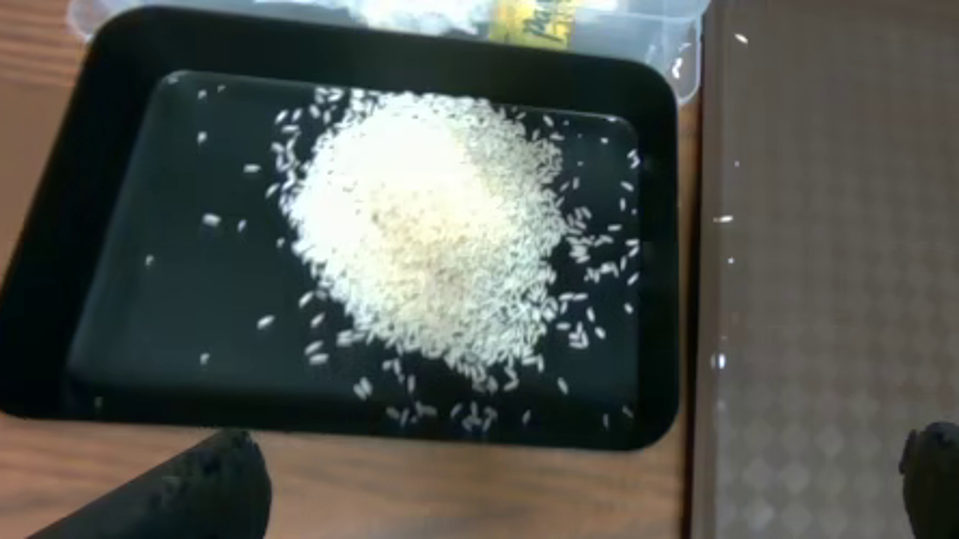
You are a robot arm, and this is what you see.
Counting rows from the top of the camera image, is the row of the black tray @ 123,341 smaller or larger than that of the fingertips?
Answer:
smaller
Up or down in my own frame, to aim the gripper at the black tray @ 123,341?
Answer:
down
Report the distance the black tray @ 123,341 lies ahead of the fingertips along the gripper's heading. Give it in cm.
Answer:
17.8 centimetres
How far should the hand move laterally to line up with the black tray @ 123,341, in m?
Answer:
left 0.200 metres
